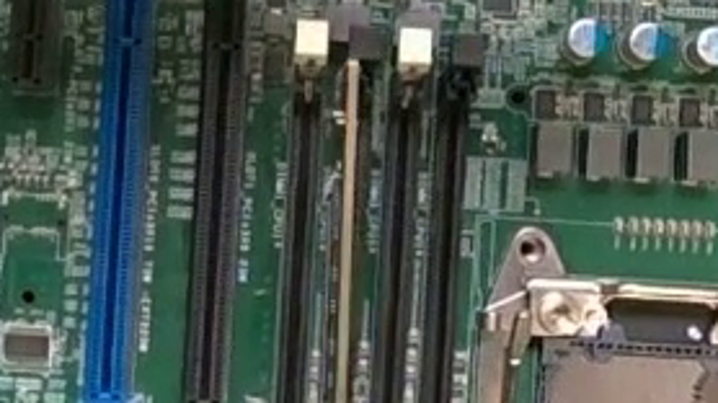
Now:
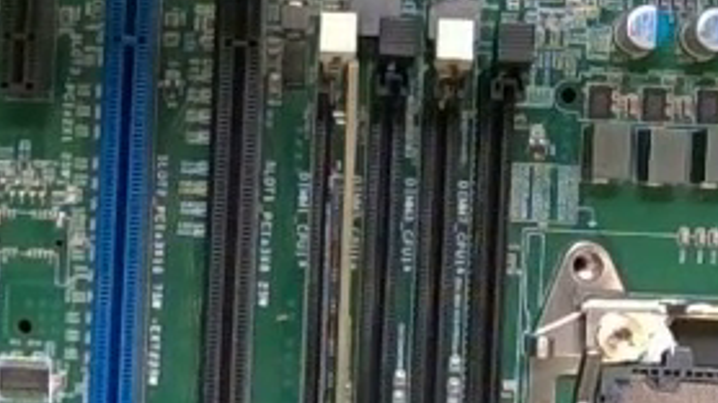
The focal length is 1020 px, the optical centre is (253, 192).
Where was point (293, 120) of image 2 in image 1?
[272, 115]
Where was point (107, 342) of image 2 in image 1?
[102, 311]
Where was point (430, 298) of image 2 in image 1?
[391, 277]
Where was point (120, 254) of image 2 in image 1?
[115, 233]
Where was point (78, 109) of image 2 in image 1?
[80, 103]
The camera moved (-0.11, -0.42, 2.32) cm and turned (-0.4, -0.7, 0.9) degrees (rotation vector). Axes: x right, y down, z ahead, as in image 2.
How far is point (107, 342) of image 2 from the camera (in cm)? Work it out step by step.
In image 1: (102, 311)
Lens distortion: small
Without the rotation = (102, 311) rotated by (0.4, 0.7, -0.9) degrees = (117, 306)
Disparity in y = 306 − 342 = -36 px
Pixels from centre = 306 − 192 = 114 px
Depth = (focal length × move down − pixels from centre × move ahead) / disparity = (1020 × (-0.42) − 114 × 2.32) / (-36) = (-428.4 − 264.48) / (-36) = -692.88 / (-36) = 19.2 cm
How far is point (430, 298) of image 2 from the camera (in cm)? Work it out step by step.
In image 1: (391, 277)
Lens distortion: small
Without the rotation = (391, 277) rotated by (0.4, 0.7, -0.9) degrees = (405, 268)
Disparity in y = 268 − 298 = -30 px
Pixels from centre = 268 − 192 = 76 px
Depth = (focal length × move down − pixels from centre × move ahead) / disparity = (1020 × (-0.42) − 76 × 2.32) / (-30) = (-428.4 − 176.32) / (-30) = -604.72 / (-30) = 20.2 cm
